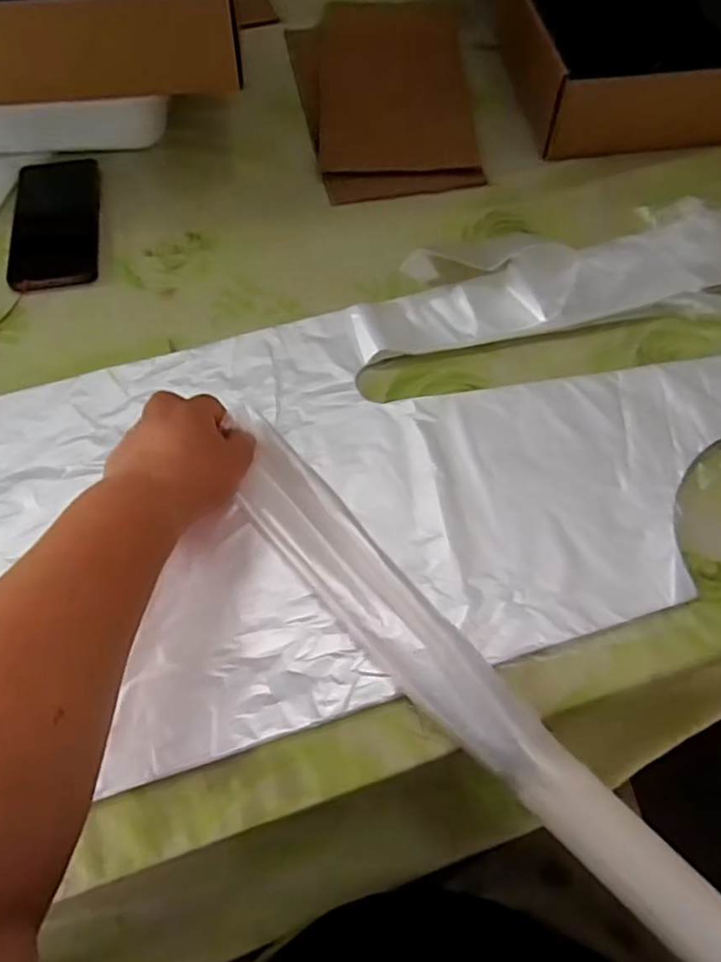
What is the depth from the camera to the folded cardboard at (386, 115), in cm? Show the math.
Edges: (366, 2), (400, 197)
True size parallel to the image plane ~ 20.6 cm
Size in the image = sqrt((400 - 366)**2 + (197 - 2)**2) = 198 px
Focal length ~ 640 px
Depth = focal length * true size / size in the image = 640 * 20.6 / 198 = 66.6 cm
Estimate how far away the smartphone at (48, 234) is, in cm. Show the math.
Edges: (52, 161), (51, 289)
True size parallel to the image plane ~ 11.8 cm
Size in the image = sqrt((52 - 51)**2 + (289 - 161)**2) = 128 px
Depth = focal length * true size / size in the image = 640 * 11.8 / 128 = 59.0 cm
